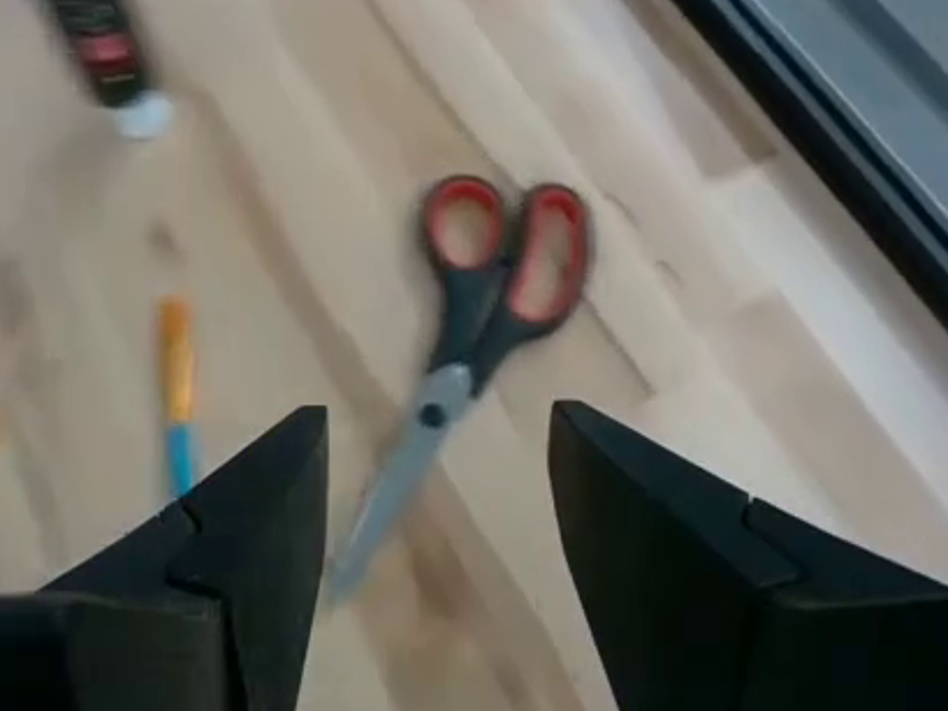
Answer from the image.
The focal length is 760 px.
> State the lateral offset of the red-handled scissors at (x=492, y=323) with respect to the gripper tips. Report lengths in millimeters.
From here, 33 millimeters right.
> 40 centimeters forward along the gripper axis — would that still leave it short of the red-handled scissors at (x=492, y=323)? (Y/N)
N.
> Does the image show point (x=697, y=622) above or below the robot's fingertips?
Point (x=697, y=622) appears below the robot's fingertips in the image.
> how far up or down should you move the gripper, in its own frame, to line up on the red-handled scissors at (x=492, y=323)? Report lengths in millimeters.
It's 54 millimeters down in the gripper's frame.
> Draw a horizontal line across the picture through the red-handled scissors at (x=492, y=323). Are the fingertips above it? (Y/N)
N.
